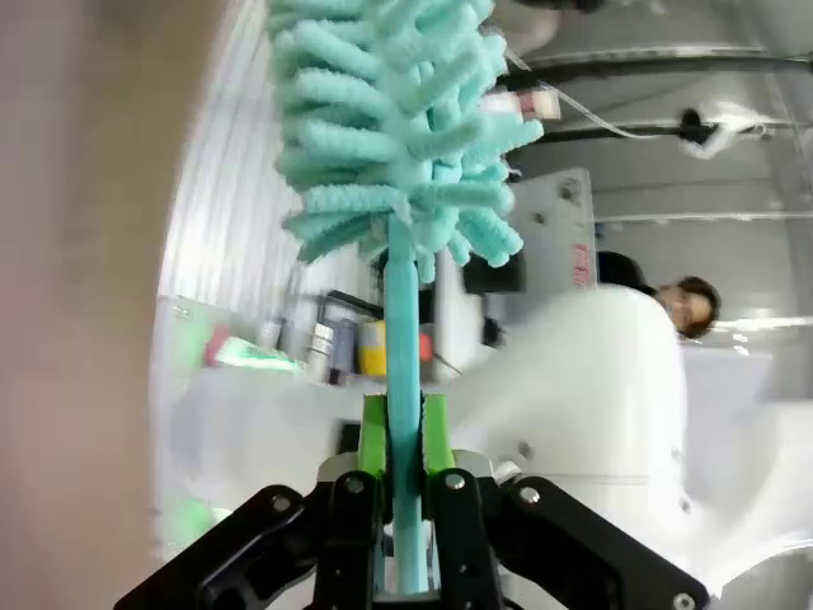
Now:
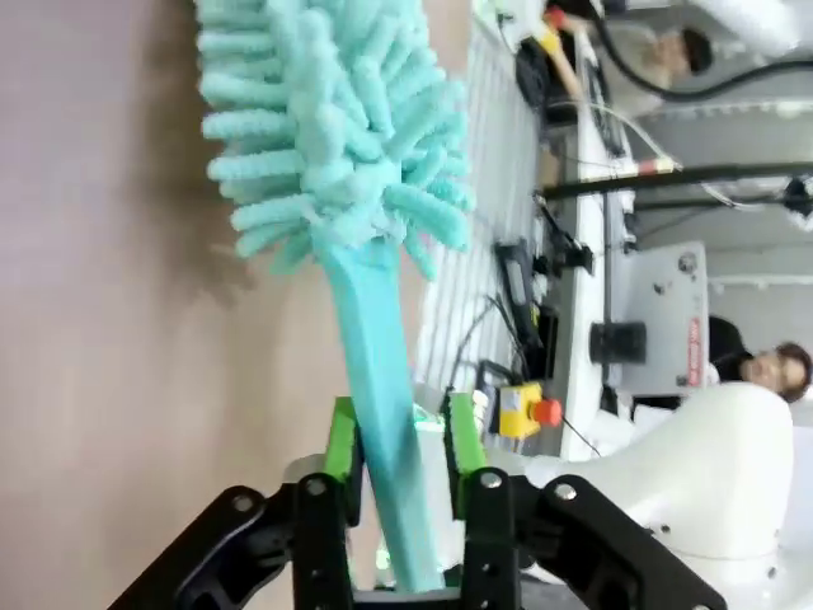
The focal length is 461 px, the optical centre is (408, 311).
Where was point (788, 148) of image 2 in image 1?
[687, 89]
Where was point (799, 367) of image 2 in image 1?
[704, 303]
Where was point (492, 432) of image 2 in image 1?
[353, 373]
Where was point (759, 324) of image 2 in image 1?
[659, 260]
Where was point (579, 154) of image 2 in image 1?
hidden
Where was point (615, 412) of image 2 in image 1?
[497, 344]
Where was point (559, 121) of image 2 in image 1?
hidden
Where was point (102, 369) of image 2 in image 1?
out of view
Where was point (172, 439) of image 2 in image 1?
out of view
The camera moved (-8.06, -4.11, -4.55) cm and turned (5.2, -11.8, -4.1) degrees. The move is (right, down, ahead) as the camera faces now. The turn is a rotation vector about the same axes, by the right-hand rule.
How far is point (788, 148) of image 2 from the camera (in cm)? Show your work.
Match in image 1: (687, 89)
Lens distortion: too large to triangulate
Depth by eye ≈ 205.3 cm
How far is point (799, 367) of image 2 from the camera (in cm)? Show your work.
Match in image 1: (704, 303)
Lens distortion: too large to triangulate
Depth by eye ≈ 117.5 cm
